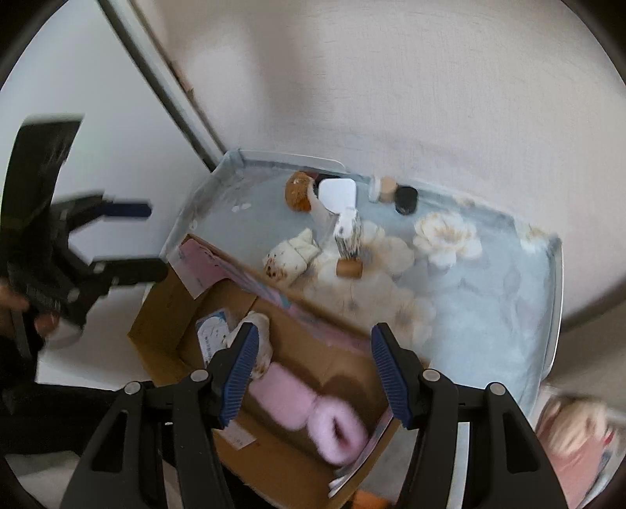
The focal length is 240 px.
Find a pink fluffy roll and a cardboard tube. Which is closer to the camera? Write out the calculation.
Pink fluffy roll: at (308, 410), depth ≈ 21.7 cm
Cardboard tube: at (348, 268), depth ≈ 30.0 cm
Compare the depths: 21.7 < 30.0
Closer to the camera: pink fluffy roll
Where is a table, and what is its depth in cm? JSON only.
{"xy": [508, 297], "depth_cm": 23.2}
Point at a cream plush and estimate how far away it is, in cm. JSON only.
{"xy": [289, 258], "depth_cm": 32.7}
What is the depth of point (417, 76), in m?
0.179
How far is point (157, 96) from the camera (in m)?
0.302
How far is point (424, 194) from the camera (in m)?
0.326
